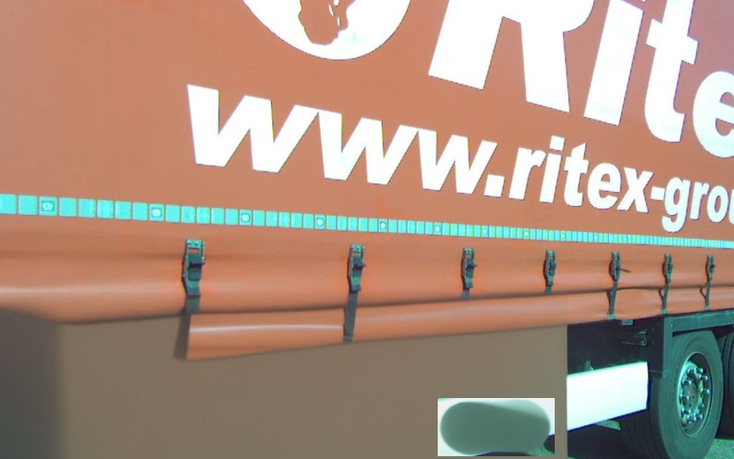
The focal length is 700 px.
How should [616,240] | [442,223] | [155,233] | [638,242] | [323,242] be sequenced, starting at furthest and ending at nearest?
1. [638,242]
2. [616,240]
3. [323,242]
4. [442,223]
5. [155,233]

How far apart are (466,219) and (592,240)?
4.43 feet

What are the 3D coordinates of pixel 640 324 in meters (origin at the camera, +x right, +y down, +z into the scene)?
(1.85, 0.62, 4.70)

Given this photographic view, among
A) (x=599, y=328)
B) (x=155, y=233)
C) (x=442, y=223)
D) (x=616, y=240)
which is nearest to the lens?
(x=155, y=233)

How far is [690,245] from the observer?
5.01 meters

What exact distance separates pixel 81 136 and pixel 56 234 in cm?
35

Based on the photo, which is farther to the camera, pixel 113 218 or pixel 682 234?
pixel 682 234

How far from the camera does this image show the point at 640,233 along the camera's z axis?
13.9 ft

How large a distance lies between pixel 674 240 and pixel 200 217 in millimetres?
3405

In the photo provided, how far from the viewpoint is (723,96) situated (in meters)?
5.01

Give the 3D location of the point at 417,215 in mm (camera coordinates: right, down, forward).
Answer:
(203, -54, 2826)

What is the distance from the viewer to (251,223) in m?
2.47

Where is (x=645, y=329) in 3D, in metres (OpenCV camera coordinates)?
(1.87, 0.65, 4.66)

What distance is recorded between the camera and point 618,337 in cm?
477

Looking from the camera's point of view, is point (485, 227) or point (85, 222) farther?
point (485, 227)

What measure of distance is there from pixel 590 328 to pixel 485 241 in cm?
137

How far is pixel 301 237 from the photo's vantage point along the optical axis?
119 inches

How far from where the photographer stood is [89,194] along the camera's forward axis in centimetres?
241

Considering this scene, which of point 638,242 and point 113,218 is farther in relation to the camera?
point 638,242

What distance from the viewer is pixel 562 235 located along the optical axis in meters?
3.63

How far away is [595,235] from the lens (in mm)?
3882

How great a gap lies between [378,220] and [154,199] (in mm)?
1349

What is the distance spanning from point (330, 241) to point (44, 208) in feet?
4.67
